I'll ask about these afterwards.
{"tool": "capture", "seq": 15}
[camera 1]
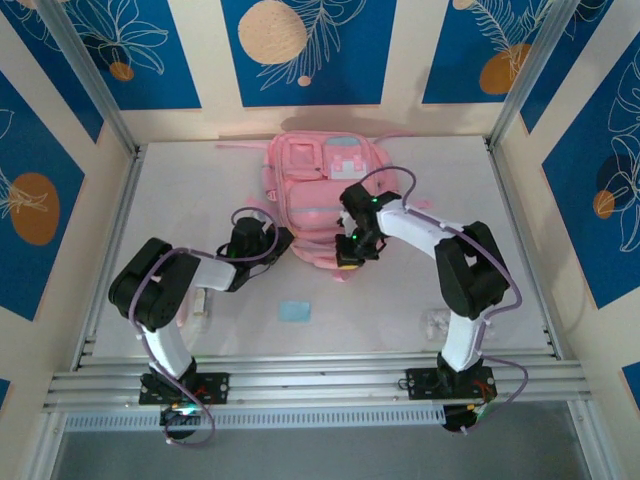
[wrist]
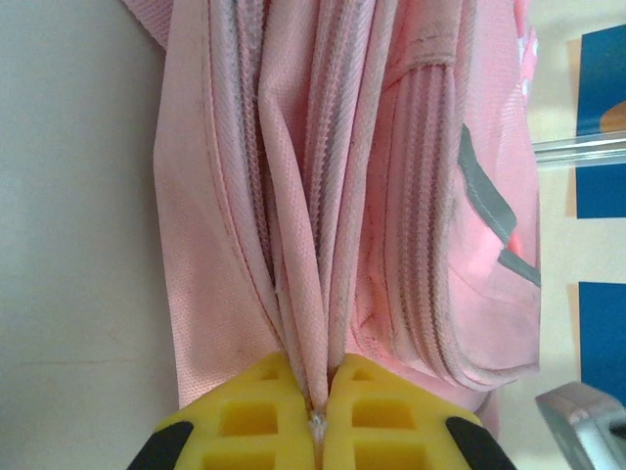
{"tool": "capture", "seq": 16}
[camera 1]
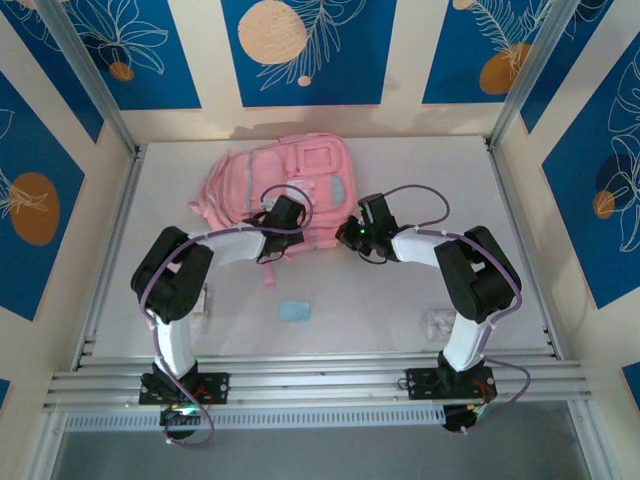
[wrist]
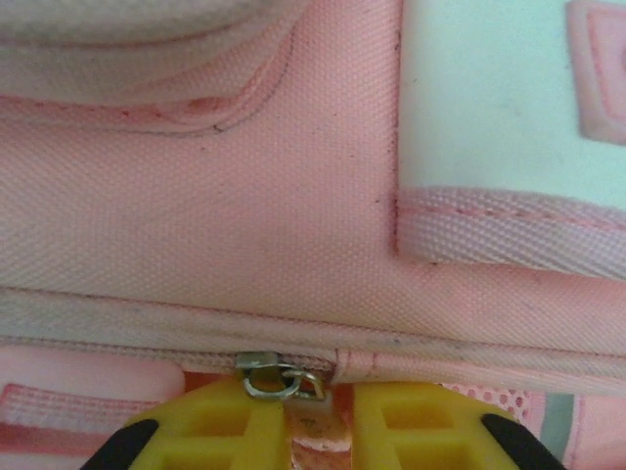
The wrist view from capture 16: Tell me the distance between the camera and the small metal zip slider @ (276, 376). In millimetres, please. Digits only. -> 73
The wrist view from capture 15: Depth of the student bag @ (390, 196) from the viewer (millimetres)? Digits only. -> 94
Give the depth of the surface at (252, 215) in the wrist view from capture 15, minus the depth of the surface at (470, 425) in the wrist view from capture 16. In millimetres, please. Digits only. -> 21
